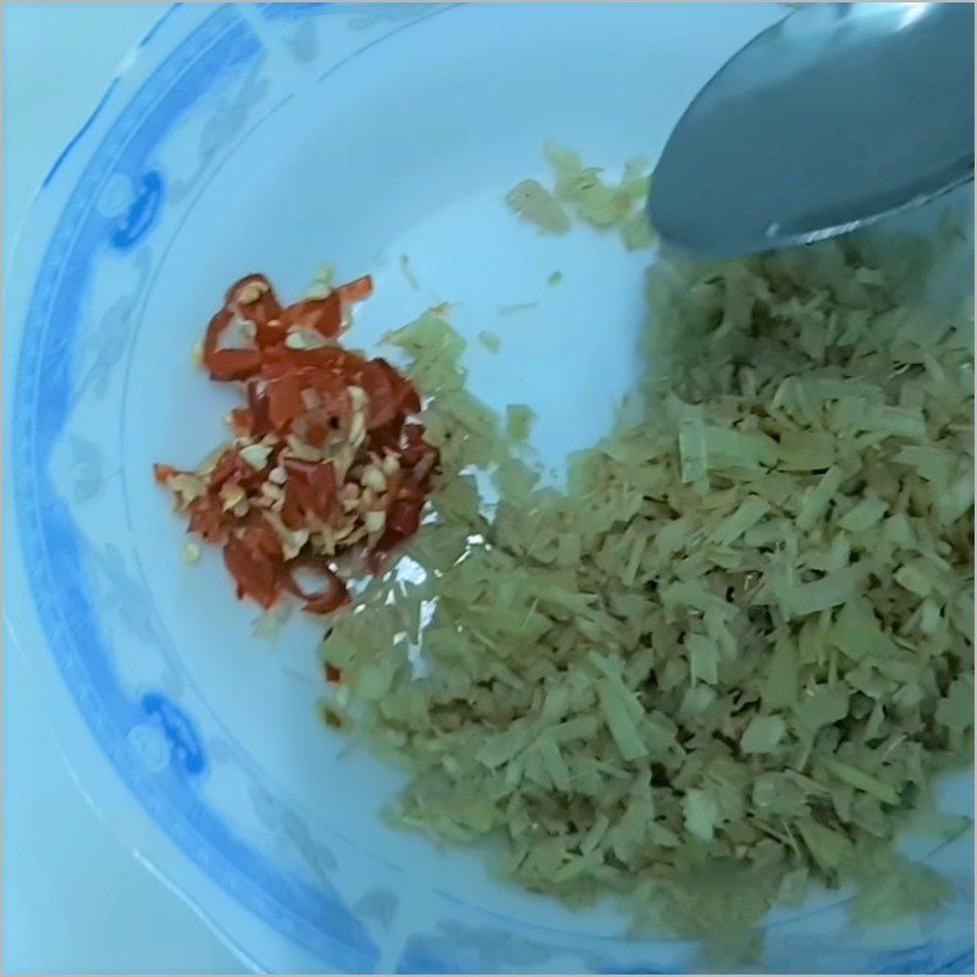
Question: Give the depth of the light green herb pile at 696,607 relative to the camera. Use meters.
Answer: ~0.237 metres

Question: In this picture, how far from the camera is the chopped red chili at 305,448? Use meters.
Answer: ~0.255 metres

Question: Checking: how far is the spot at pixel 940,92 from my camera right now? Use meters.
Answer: ~0.239 metres

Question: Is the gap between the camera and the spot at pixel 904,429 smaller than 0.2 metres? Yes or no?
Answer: No

